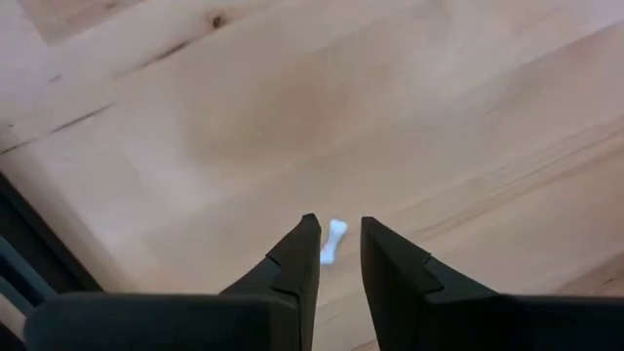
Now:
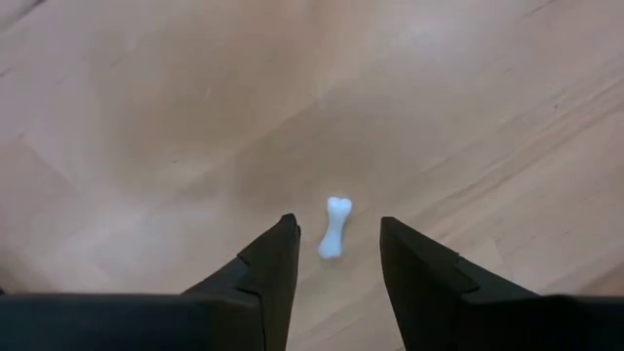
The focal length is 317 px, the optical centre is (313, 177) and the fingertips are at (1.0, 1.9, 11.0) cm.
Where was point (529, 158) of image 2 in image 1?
[478, 210]
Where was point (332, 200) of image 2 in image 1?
[334, 221]
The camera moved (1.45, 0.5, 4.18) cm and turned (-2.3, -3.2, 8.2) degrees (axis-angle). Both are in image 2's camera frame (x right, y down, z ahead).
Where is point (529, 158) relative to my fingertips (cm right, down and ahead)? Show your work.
Same point in image 1: (478, 210)
Lens distortion: small
With the camera's turn undone = (478, 210) rotated by (2.3, 3.2, -8.2) degrees = (503, 172)
Parallax in x = 503 - 529 = -26 px
Pixels from centre = 503 - 313 = 190 px
Depth = (focal length * move right - pixels from centre * move ahead) / parallax = (317 * 1.45 - 190 * 4.18) / (-26) = (459.65 - 794.2) / (-26) = -334.55 / (-26) = 12.9 cm
Right of the camera = (x - centre x) * depth / focal length = (529 - 313) * 12.9 / 317 = 8.8 cm
Down from the camera = (y - centre y) * depth / focal length = (158 - 177) * 12.9 / 317 = -0.8 cm
From the fingertips = (right, down, depth) - fingertips = (8.8, -0.8, 12.9) - (1.0, 1.9, 11.0) = (7.8, -2.7, 1.9) cm
Between the fingers? no
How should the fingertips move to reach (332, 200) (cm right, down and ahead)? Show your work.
Same point in image 1: (334, 221)
Lens distortion: small
With the camera's turn undone = (334, 221) rotated by (2.3, 3.2, -8.2) degrees = (357, 204)
Parallax in x = 357 - 332 = 25 px
Pixels from centre = 357 - 313 = 44 px
Depth = (focal length * move right - pixels from centre * move ahead) / parallax = (317 * 1.45 - 44 * 4.18) / 25 = (459.65 - 183.92) / 25 = 275.73 / 25 = 11.0 cm
Right of the camera = (x - centre x) * depth / focal length = (332 - 313) * 11.0 / 317 = 0.7 cm
Down from the camera = (y - centre y) * depth / focal length = (200 - 177) * 11.0 / 317 = 0.8 cm
From the fingertips = (right, down, depth) - fingertips = (0.7, 0.8, 11.0) - (1.0, 1.9, 11.0) = (-0.3, -1.1, 0.0) cm
Between the fingers? maybe
